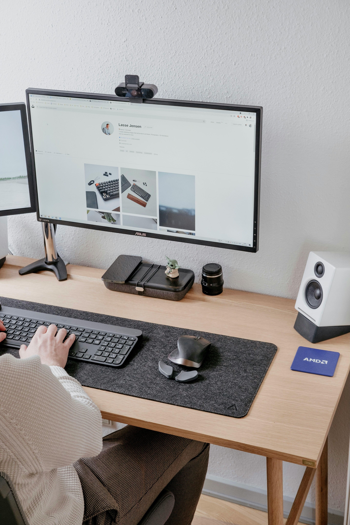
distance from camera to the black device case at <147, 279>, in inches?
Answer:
77 inches
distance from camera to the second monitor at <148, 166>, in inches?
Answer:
73 inches
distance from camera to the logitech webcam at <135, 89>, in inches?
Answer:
70 inches
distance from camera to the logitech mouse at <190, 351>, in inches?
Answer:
66 inches
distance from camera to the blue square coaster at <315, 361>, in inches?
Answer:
66 inches
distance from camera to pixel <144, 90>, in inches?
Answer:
69 inches
